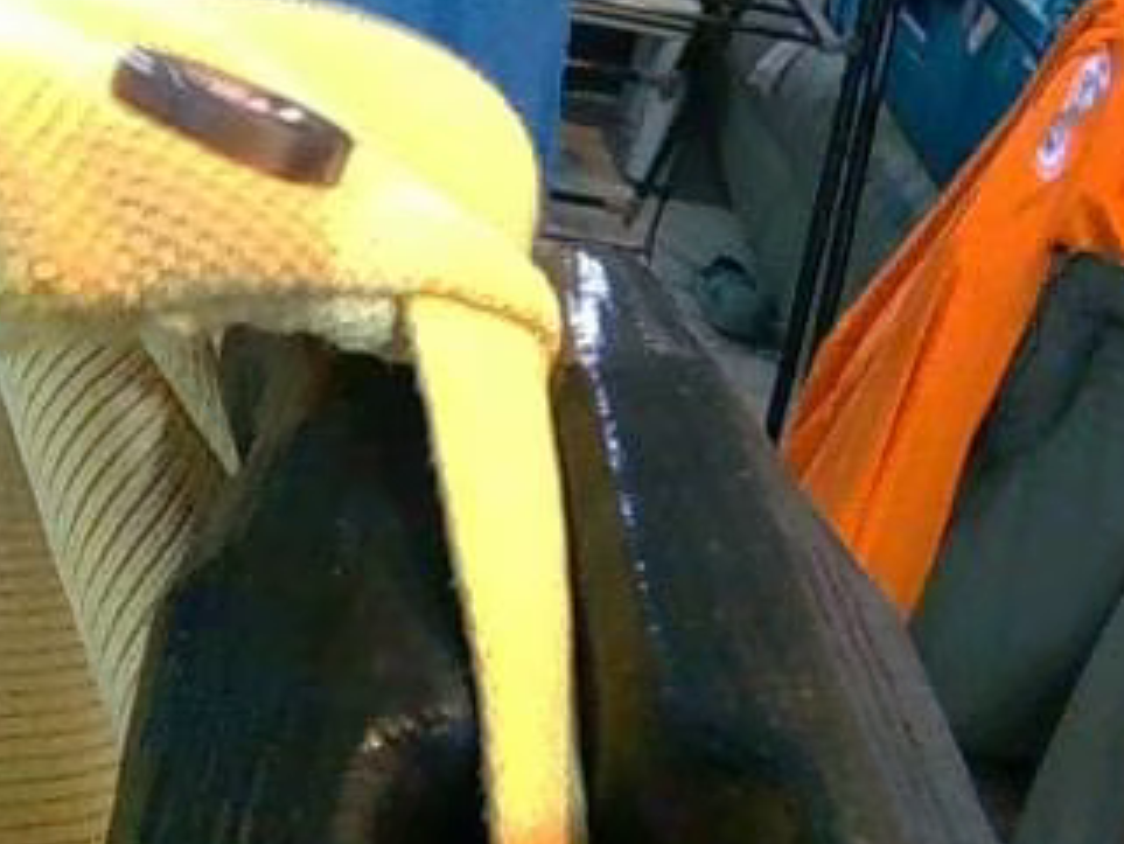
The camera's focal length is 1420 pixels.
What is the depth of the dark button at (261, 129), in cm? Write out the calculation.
True size ≈ 1.1 cm
Edge pixels: (117, 68), (346, 166)
Apparent size = √((346 − 117)² + (166 − 68)²) = 249 px
Depth = focal length × true size ÷ apparent size = 1420 × 1.1 ÷ 249 = 6.3 cm
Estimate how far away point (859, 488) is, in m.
0.861
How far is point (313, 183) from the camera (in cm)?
6.5
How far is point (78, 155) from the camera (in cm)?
6.2
